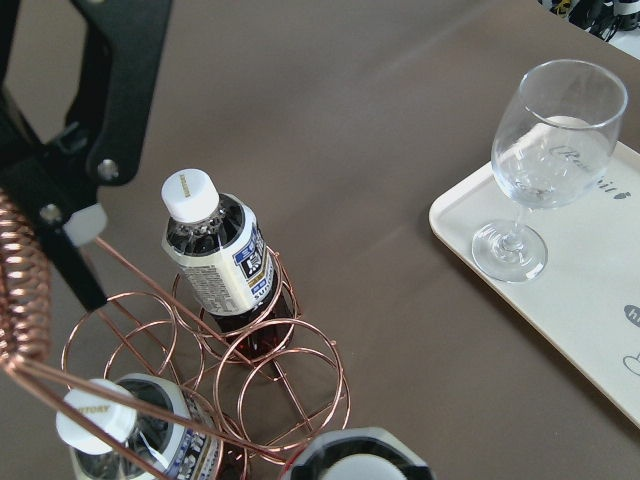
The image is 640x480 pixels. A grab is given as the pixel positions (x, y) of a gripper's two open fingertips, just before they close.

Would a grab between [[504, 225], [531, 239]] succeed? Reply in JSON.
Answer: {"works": true}

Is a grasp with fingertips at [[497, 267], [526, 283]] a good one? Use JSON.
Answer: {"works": false, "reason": "misses"}

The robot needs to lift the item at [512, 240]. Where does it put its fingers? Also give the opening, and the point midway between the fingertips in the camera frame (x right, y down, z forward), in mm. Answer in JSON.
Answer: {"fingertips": [[500, 225], [534, 236]], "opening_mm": 31, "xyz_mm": [184, -7, 432]}

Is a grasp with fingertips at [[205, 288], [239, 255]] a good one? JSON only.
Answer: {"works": false, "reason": "misses"}

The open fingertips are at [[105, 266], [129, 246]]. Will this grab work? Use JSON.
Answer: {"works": true}

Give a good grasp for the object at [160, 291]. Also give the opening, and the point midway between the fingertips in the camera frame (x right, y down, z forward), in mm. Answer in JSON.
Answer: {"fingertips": [[148, 308], [175, 280]], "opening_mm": 27, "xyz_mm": [-117, 41, 340]}

